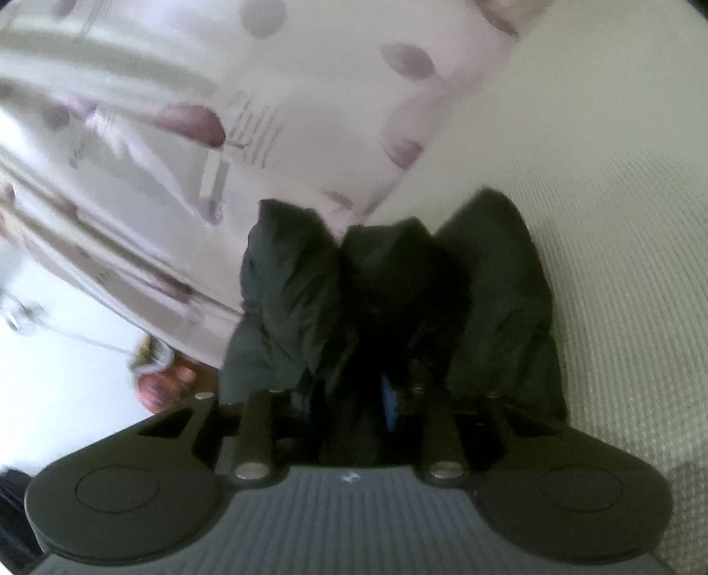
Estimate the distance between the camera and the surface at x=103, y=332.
Estimated at 1.282 meters.
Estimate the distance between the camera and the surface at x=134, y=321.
Estimated at 1.099 meters.
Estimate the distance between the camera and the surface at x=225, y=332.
Estimated at 1.206 meters.
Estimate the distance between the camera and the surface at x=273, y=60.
Estimated at 0.421 meters.
